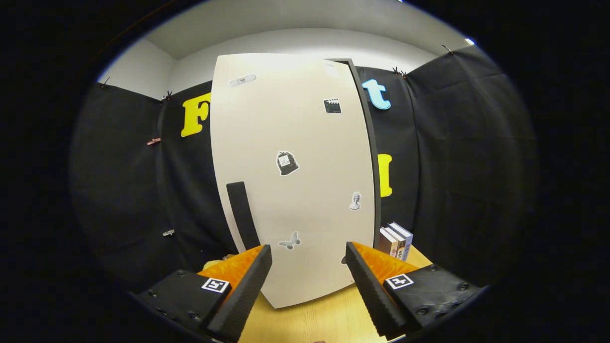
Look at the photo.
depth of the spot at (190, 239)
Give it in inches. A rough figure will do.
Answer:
30 inches
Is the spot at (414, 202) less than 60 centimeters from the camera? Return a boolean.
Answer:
False
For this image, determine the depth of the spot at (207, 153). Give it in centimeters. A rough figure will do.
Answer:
76 centimeters
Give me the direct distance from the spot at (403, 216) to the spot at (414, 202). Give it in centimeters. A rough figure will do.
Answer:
14 centimeters
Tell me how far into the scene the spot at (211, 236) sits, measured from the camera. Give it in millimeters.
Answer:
777 millimeters
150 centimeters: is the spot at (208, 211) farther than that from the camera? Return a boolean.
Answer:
False
